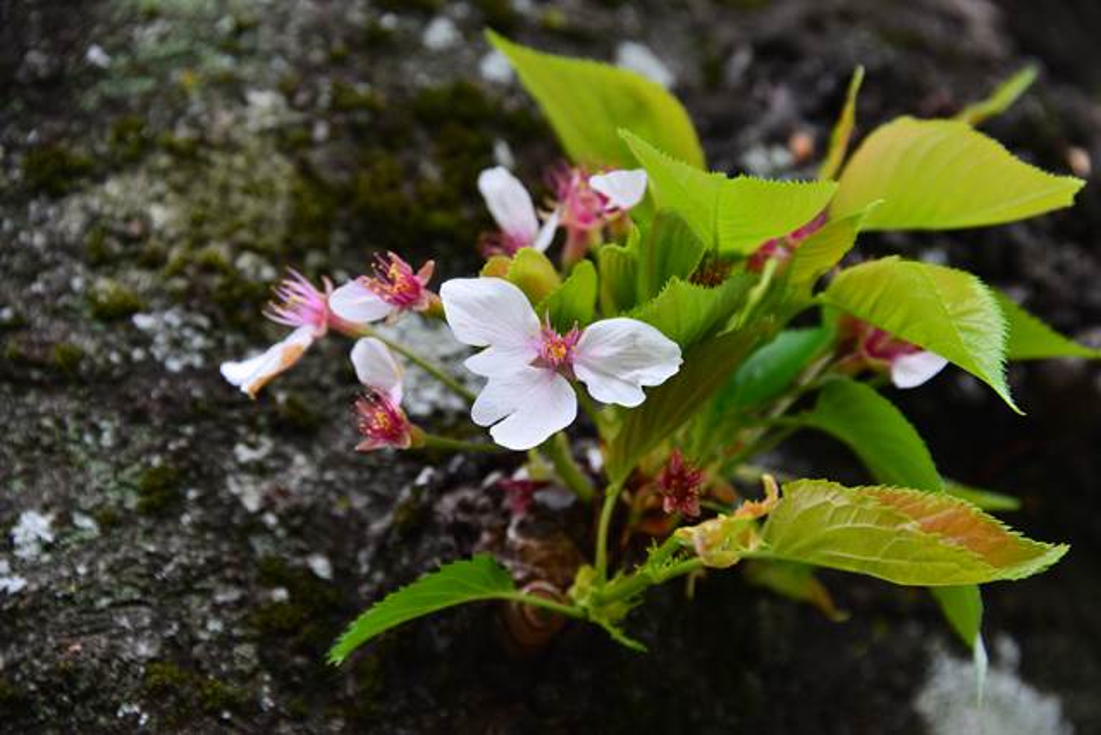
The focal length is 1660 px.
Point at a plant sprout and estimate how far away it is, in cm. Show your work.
Location: (704, 350)
Opposite edges: (229, 370), (1089, 350)
Apparent size = sqrt((1089 - 229)^2 + (370 - 350)^2) = 860 px
Physical size ≈ 14.7 cm
Distance = focal length * physical size / apparent size = 1660 * 14.7 / 860 = 28.4 cm
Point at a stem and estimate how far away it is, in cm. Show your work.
Location: (422, 364)
Opposite edges: (360, 327), (475, 396)
Apparent size = sqrt((475 - 360)^2 + (396 - 327)^2) = 134 px
Physical size ≈ 2.4 cm
Distance = focal length * physical size / apparent size = 1660 * 2.4 / 134 = 29.7 cm
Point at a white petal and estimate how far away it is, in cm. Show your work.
Location: (525, 407)
Opposite edges: (472, 417), (577, 398)
Apparent size = sqrt((577 - 472)^2 + (417 - 398)^2) = 107 px
Physical size ≈ 1.7 cm
Distance = focal length * physical size / apparent size = 1660 * 1.7 / 107 = 26.4 cm
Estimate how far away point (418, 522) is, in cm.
32.6
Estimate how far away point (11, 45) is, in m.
0.358
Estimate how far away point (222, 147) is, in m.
0.359
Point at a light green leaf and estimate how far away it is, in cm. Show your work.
Location: (900, 536)
Opposite edges: (769, 515), (1058, 556)
Apparent size = sqrt((1058 - 769)^2 + (556 - 515)^2) = 292 px
Physical size ≈ 4.4 cm
Distance = focal length * physical size / apparent size = 1660 * 4.4 / 292 = 25.0 cm
